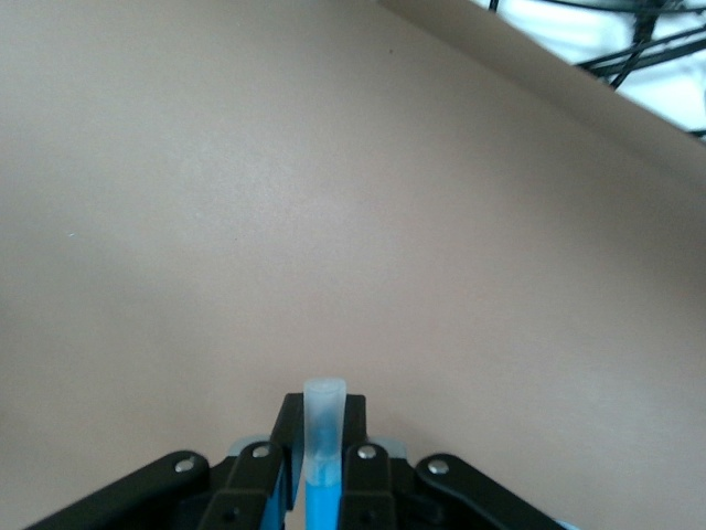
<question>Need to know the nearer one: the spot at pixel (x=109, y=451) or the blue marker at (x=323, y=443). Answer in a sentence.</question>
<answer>Comparing the spot at pixel (x=109, y=451) and the blue marker at (x=323, y=443), the smaller distance from the camera belongs to the blue marker at (x=323, y=443).</answer>
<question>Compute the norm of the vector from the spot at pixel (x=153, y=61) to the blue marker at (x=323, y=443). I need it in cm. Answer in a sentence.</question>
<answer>Going straight from the spot at pixel (x=153, y=61) to the blue marker at (x=323, y=443) covers 35.3 cm.</answer>
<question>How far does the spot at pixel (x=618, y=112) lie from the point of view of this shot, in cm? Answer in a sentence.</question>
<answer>The spot at pixel (x=618, y=112) appears at a camera distance of 35.1 cm.</answer>
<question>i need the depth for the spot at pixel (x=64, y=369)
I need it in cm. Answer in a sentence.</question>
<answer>The spot at pixel (x=64, y=369) sits 33.3 cm from the camera.</answer>
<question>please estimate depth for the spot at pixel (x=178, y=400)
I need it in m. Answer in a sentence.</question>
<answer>The spot at pixel (x=178, y=400) sits 0.330 m from the camera.</answer>
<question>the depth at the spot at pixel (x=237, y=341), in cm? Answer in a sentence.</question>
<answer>The distance between the lens and the spot at pixel (x=237, y=341) is 33.4 cm.</answer>
